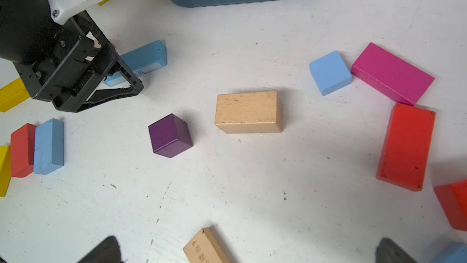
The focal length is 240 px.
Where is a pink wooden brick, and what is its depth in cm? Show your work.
Position in the image: (390, 74)
Edge pixels: (382, 92), (400, 59)
Size in pixels = √((400 − 382)² + (92 − 59)²) = 38 px
Real size ≈ 3.1 cm
Distance from the camera = focal length × real size / size in pixels = 240 × 3.1 / 38 = 19.6 cm
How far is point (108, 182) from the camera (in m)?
0.277
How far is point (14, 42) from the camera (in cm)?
18.5
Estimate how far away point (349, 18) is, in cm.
25.9
